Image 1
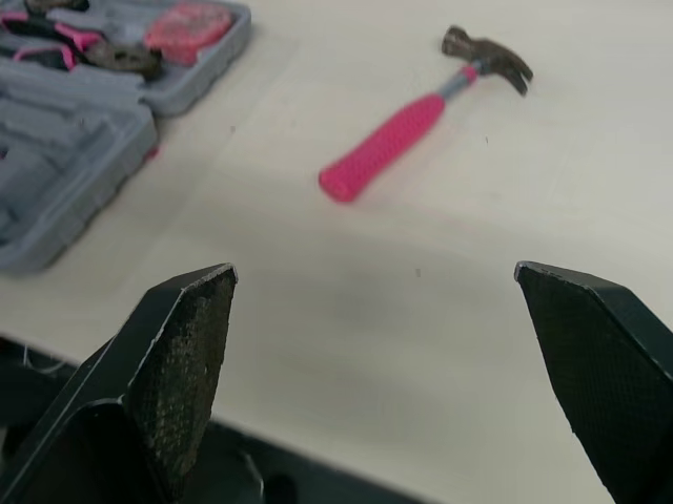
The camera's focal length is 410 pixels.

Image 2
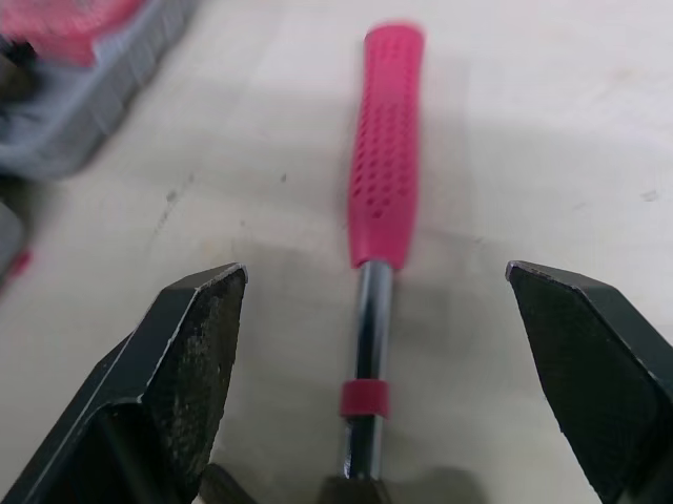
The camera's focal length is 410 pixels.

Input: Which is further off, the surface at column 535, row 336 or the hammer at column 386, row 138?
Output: hammer at column 386, row 138
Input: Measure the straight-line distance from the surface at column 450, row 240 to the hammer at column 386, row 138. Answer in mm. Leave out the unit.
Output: 37
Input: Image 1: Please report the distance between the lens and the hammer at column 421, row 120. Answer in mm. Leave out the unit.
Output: 247
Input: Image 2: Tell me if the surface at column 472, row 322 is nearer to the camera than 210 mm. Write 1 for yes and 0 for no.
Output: 1
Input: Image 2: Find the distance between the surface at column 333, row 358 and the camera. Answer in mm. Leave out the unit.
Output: 106
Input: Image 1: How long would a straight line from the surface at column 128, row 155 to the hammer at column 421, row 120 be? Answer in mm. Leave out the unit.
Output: 170
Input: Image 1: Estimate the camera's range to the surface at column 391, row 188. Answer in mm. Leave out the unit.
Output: 225
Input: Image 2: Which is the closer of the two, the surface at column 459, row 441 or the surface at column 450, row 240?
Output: surface at column 459, row 441
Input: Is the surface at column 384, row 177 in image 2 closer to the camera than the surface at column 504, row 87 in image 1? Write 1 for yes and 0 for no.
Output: 1
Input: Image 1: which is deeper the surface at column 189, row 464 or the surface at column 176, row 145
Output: surface at column 176, row 145
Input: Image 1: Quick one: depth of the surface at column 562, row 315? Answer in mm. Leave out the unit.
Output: 82
